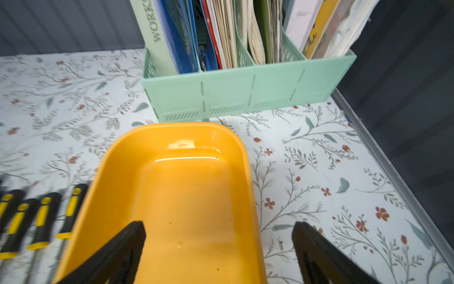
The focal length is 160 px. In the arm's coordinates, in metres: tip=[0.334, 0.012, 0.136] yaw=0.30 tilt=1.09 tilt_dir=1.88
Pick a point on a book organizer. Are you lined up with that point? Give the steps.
Book organizer: pixel (245, 93)
Where the gripper would land if it went straight down: (221, 246)
Error right in the image ≈ 0.041 m
Error up in the image ≈ 0.202 m
Image right, in the arm's axes = (cos(yaw), sin(yaw)) = (cos(0.30), sin(0.30)) = (0.955, 0.296)
Image up, in the arm's axes = (-sin(yaw), cos(yaw)) = (-0.296, 0.955)
Move = error right × image right + error up × image up = 0.041 × (0.955, 0.296) + 0.202 × (-0.296, 0.955) = (-0.021, 0.205) m
New position = tip + move = (0.334, 0.012) + (-0.021, 0.205) = (0.313, 0.217) m
Distance to move = √((-0.021)² + 0.205²) = 0.206 m
Lined up (within 0.02 m)? 0.206 ≥ 0.02, so no
